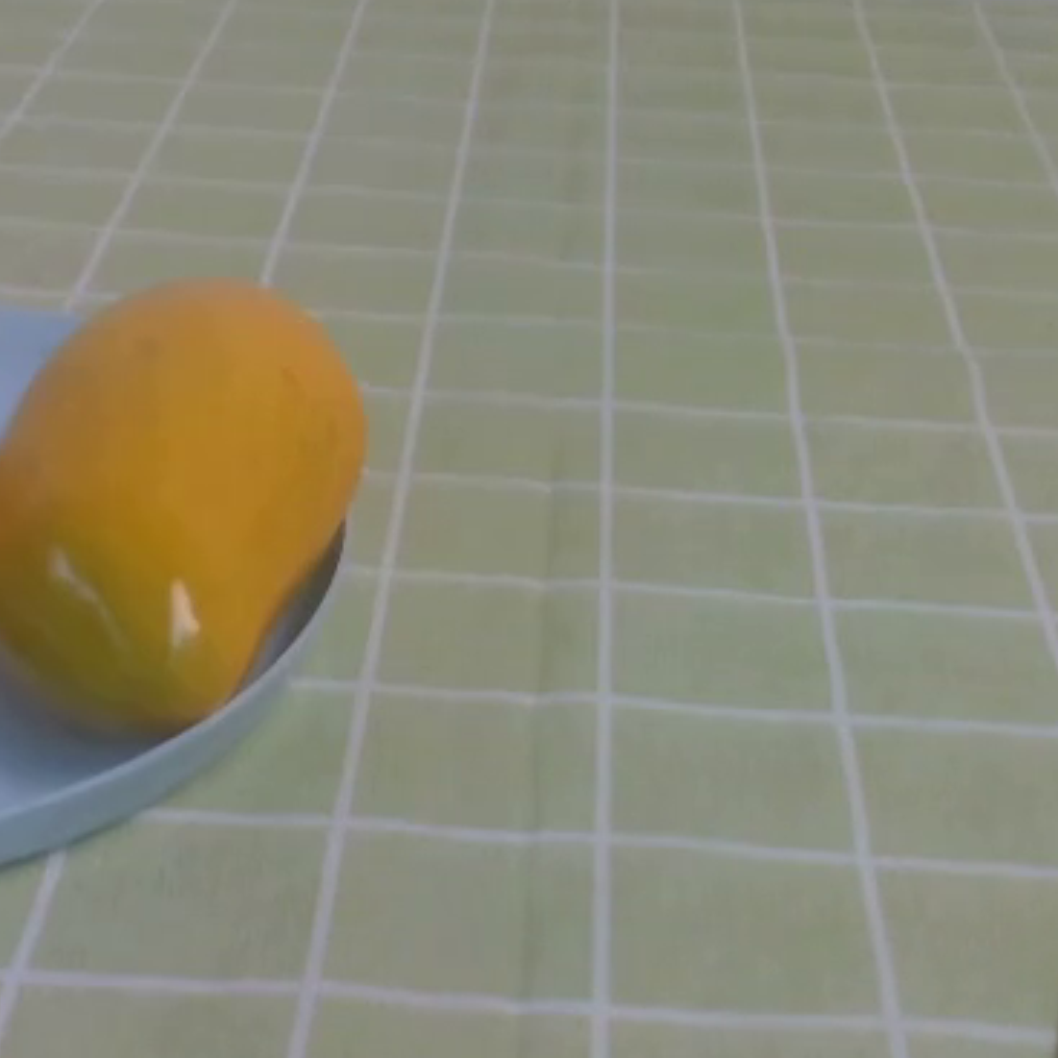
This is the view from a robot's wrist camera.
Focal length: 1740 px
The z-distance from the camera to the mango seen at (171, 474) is 32.2 centimetres.
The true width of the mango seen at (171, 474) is 6.6 centimetres.
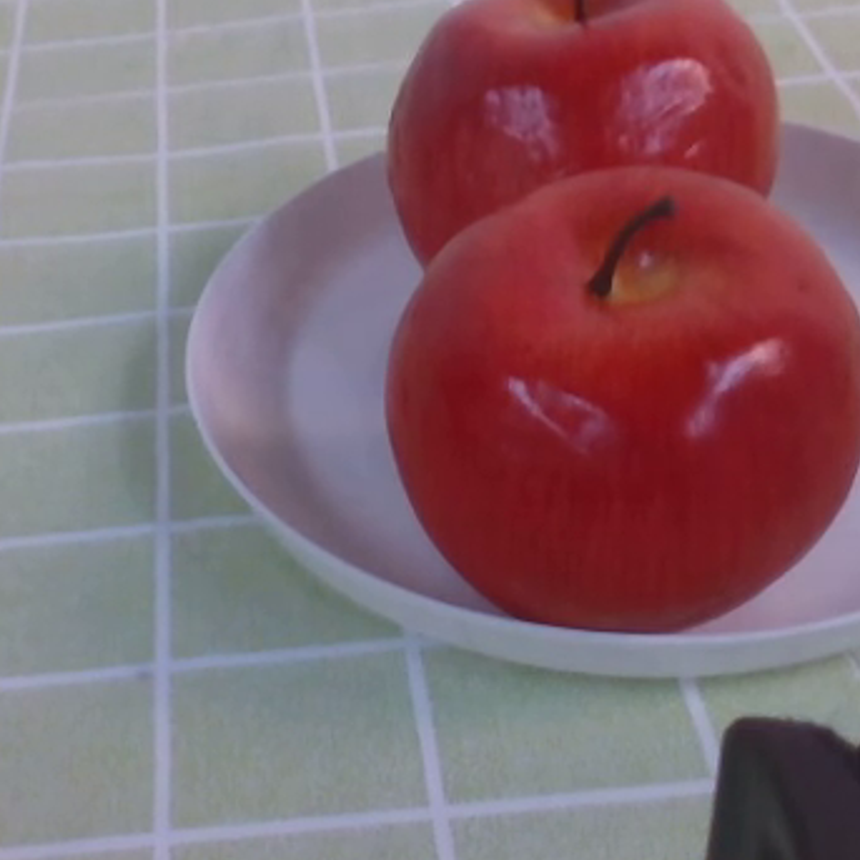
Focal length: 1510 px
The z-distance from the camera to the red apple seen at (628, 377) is 23.2 centimetres.
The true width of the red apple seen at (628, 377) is 7.8 centimetres.
